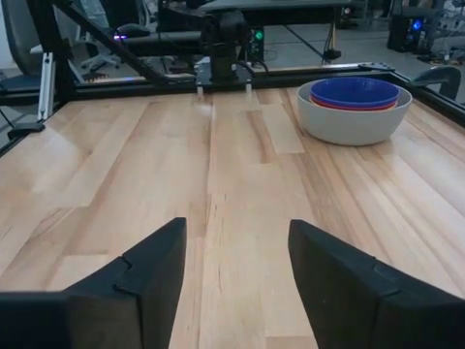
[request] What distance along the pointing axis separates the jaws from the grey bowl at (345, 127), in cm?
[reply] 33.1
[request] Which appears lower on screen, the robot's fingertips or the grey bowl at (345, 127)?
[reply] the robot's fingertips
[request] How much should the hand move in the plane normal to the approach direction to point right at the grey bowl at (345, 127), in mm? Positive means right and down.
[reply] (168, 33)
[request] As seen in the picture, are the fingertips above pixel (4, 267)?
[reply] yes
